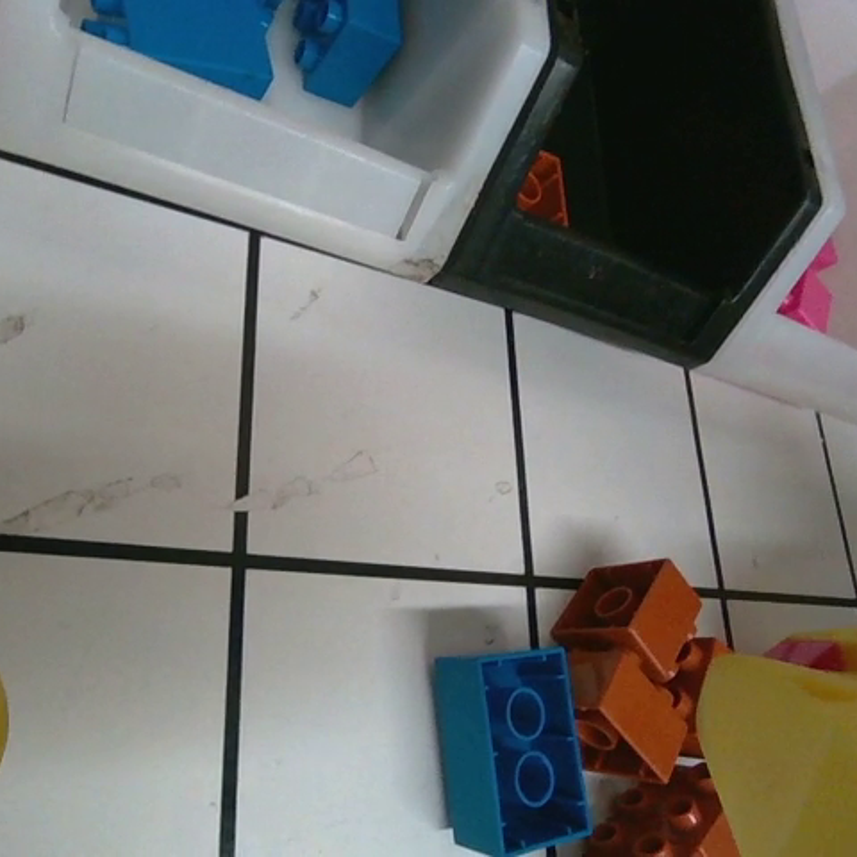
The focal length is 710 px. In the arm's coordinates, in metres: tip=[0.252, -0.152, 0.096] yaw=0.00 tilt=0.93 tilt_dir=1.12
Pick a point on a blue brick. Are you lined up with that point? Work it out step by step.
Blue brick: at (213, 40)
Spot straight below the gripper: (158, 686)
Offset right in the image ≈ -0.011 m (measured in the arm's xy plane; from this camera angle, the point appears right of the landing spot)
Offset up in the image ≈ 0.158 m
Image right, in the arm's axes = (cos(yaw), sin(yaw)) = (cos(0.00), sin(0.00)) = (1.000, 0.000)
Image up, in the arm's axes = (-sin(yaw), cos(yaw)) = (0.000, 1.000)
Move = offset right · image right + offset up · image up = -0.011 · (1.000, 0.000) + 0.158 · (0.000, 1.000) = (-0.011, 0.158) m
Goal = tip + move = (0.252, -0.152) + (-0.011, 0.158) = (0.241, 0.006) m
Length of the move = √((-0.011)² + 0.158²) = 0.158 m
Lined up (within 0.02 m)? 0.158 ≥ 0.02, so no
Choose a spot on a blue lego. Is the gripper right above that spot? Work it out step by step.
Blue lego: at (507, 731)
Spot straight below the gripper: (158, 686)
Offset right in the image ≈ 0.088 m
Offset up in the image ≈ -0.011 m
Image right, in the arm's axes = (cos(yaw), sin(yaw)) = (cos(0.00), sin(0.00)) = (1.000, 0.000)
Image up, in the arm's axes = (-sin(yaw), cos(yaw)) = (0.000, 1.000)
Move = offset right · image right + offset up · image up = 0.088 · (1.000, 0.000) + (-0.011) · (0.000, 1.000) = (0.088, -0.011) m
Goal = tip + move = (0.252, -0.152) + (0.088, -0.011) = (0.340, -0.163) m
Length of the move = √(0.088² + (-0.011)²) = 0.089 m
Lined up (within 0.02 m)? 0.089 ≥ 0.02, so no
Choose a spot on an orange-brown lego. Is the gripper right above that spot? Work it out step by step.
Orange-brown lego: at (638, 607)
Spot straight below the gripper: (158, 686)
Offset right in the image ≈ 0.131 m
Offset up in the image ≈ 0.022 m
Image right, in the arm's axes = (cos(yaw), sin(yaw)) = (cos(0.00), sin(0.00)) = (1.000, 0.000)
Image up, in the arm's axes = (-sin(yaw), cos(yaw)) = (0.000, 1.000)
Move = offset right · image right + offset up · image up = 0.131 · (1.000, 0.000) + 0.022 · (0.000, 1.000) = (0.131, 0.022) m
Goal = tip + move = (0.252, -0.152) + (0.131, 0.022) = (0.383, -0.130) m
Length of the move = √(0.131² + 0.022²) = 0.133 m
Lined up (within 0.02 m)? 0.133 ≥ 0.02, so no
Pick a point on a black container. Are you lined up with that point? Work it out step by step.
Black container: at (677, 138)
Spot straight below the gripper: (158, 686)
Offset right in the image ≈ 0.174 m
Offset up in the image ≈ 0.204 m
Image right, in the arm's axes = (cos(yaw), sin(yaw)) = (cos(0.00), sin(0.00)) = (1.000, 0.000)
Image up, in the arm's axes = (-sin(yaw), cos(yaw)) = (0.000, 1.000)
Move = offset right · image right + offset up · image up = 0.174 · (1.000, 0.000) + 0.204 · (0.000, 1.000) = (0.174, 0.204) m
Goal = tip + move = (0.252, -0.152) + (0.174, 0.204) = (0.426, 0.052) m
Length of the move = √(0.174² + 0.204²) = 0.268 m
Lined up (within 0.02 m)? 0.268 ≥ 0.02, so no
